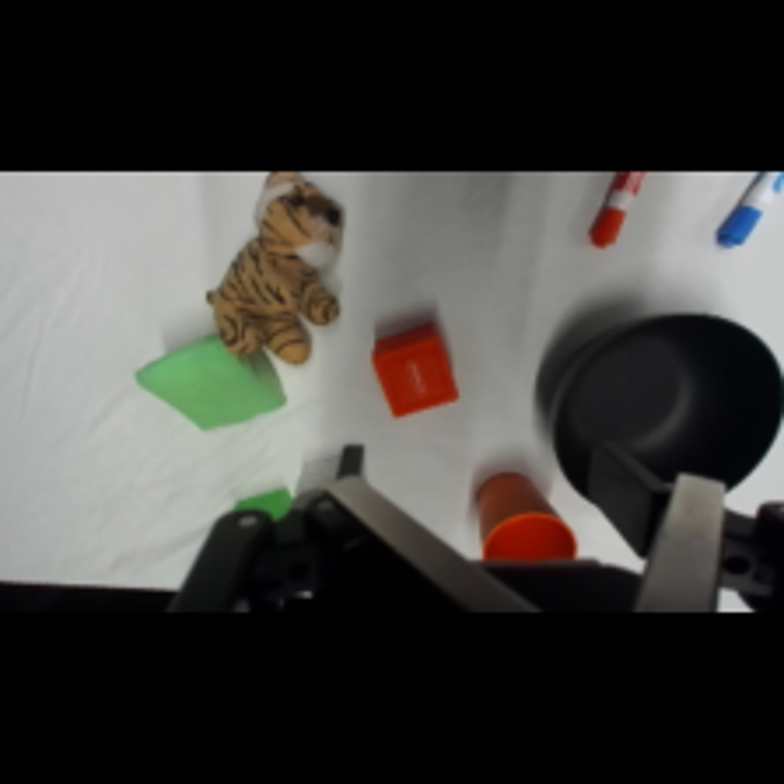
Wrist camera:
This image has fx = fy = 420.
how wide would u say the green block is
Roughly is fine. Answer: Approx. 9 centimeters.
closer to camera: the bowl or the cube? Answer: The cube.
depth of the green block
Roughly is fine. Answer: Approx. 35 centimeters.
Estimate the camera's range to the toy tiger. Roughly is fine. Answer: Approx. 30 centimeters.
